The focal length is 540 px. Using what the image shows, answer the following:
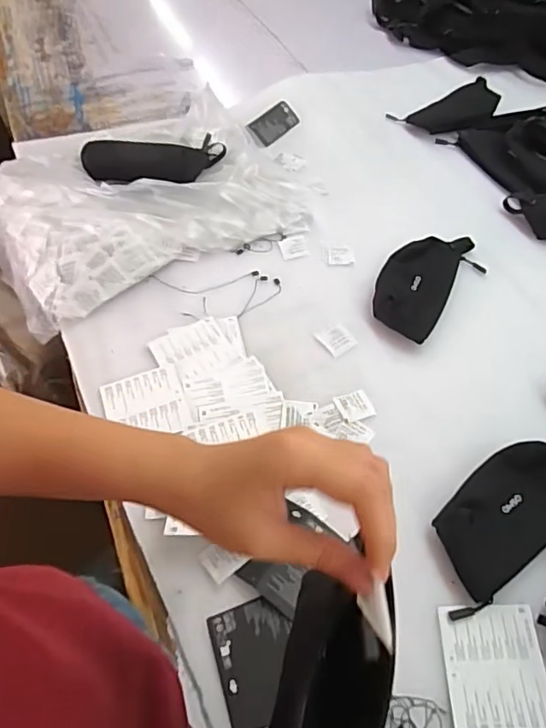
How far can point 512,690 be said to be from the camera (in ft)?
1.52

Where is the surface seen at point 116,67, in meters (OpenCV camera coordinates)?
(-0.339, -0.672, 1.222)

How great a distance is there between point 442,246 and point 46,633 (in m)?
0.67

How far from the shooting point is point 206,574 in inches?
21.30

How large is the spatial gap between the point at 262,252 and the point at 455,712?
0.60 meters

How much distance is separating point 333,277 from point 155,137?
0.42 metres

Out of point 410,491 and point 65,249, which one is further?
point 65,249

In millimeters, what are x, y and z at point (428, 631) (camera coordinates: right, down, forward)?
(149, 246, 504)

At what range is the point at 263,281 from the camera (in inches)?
30.46

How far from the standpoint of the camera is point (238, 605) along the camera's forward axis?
20.65 inches

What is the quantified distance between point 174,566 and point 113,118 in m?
0.87

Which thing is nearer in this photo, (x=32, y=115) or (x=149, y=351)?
(x=149, y=351)

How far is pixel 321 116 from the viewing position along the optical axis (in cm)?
101.8

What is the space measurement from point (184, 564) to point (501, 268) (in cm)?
58.9

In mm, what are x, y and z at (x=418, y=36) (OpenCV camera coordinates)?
(360, -806, 1235)

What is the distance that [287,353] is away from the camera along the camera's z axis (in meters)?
0.70

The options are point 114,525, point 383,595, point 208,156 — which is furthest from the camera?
point 208,156

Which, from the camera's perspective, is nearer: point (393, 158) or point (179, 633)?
point (179, 633)

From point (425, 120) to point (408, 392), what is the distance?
0.63 metres

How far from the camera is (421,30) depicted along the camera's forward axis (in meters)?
1.23

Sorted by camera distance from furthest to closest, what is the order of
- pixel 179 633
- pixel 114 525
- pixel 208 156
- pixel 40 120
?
pixel 40 120
pixel 208 156
pixel 114 525
pixel 179 633

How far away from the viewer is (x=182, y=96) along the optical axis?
108.0 cm

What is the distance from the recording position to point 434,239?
76.6 centimetres
